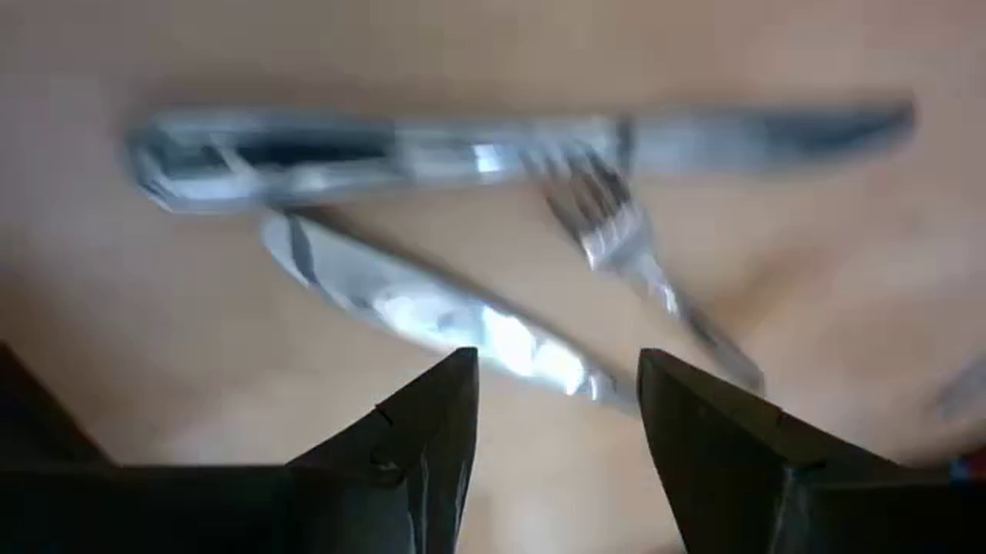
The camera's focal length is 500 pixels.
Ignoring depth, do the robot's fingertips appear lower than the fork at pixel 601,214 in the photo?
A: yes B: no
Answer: A
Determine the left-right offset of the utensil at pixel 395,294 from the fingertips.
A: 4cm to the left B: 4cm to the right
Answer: A
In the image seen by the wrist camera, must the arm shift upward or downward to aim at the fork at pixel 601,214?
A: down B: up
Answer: B
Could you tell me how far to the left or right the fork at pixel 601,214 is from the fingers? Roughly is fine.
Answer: 2cm to the right
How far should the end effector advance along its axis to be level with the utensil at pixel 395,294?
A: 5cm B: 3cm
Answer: B
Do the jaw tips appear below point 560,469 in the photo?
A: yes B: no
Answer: B
